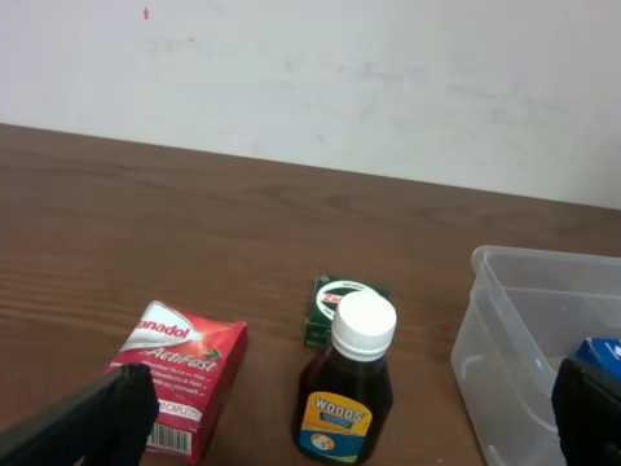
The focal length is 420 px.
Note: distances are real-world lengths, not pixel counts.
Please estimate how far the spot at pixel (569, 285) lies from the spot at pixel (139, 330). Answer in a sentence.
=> The distance is about 0.293 m.
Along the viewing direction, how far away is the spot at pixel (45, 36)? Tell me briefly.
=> Roughly 0.520 m from the viewpoint.
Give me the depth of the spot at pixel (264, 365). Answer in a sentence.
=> The spot at pixel (264, 365) sits about 0.306 m away.
